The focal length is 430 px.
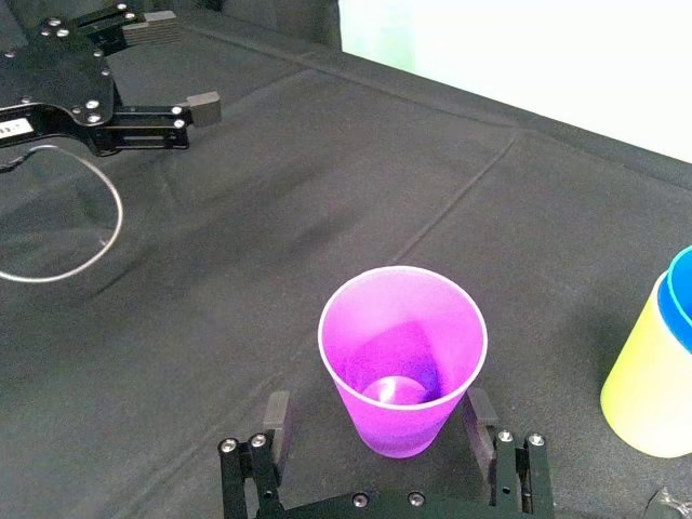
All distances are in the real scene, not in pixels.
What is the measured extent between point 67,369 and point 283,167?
22.4cm

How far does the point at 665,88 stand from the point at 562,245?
0.423 metres

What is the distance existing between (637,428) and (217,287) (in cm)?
25.0

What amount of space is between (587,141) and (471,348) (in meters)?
0.300

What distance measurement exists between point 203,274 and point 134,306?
0.049 m

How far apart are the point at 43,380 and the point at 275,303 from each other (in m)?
0.142

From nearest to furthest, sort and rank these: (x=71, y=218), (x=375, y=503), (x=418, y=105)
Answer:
(x=375, y=503) < (x=71, y=218) < (x=418, y=105)

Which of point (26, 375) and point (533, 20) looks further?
point (533, 20)

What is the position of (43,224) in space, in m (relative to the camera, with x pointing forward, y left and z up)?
(0.340, 0.247, 0.034)

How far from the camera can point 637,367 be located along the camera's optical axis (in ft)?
0.585

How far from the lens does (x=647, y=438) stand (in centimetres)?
19.7

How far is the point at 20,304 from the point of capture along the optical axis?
289mm

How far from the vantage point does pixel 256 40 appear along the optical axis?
0.574 meters

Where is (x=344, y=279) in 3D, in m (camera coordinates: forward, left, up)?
(0.289, 0.004, -0.009)

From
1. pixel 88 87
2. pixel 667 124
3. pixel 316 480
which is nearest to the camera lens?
pixel 316 480

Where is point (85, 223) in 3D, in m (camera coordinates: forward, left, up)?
(0.338, 0.211, 0.034)

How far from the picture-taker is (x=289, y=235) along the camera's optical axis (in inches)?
12.60

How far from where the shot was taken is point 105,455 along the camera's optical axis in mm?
219

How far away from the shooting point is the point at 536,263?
0.289 m

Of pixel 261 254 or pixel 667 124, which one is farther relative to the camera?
pixel 667 124

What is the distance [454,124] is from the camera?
407 mm

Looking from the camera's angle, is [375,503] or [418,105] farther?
[418,105]

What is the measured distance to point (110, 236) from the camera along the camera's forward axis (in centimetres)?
32.7
